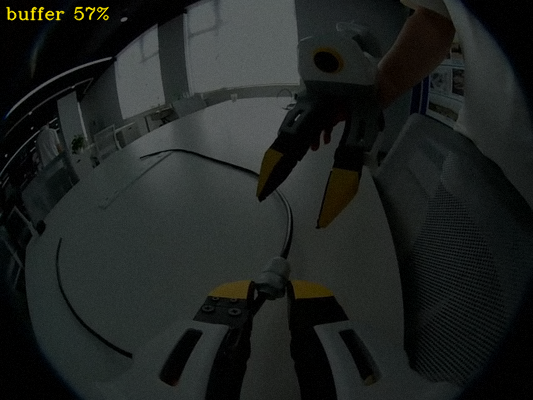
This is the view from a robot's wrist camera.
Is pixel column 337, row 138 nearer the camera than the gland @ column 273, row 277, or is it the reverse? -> the gland @ column 273, row 277
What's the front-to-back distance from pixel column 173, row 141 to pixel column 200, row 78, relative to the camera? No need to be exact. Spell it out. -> one hundred fifty-nine centimetres
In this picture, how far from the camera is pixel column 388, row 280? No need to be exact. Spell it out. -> fifteen centimetres
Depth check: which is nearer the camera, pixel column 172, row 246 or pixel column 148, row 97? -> pixel column 172, row 246
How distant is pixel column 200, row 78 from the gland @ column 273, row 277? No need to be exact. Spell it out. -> three hundred sixteen centimetres
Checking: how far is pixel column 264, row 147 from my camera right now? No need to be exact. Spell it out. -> forty-six centimetres
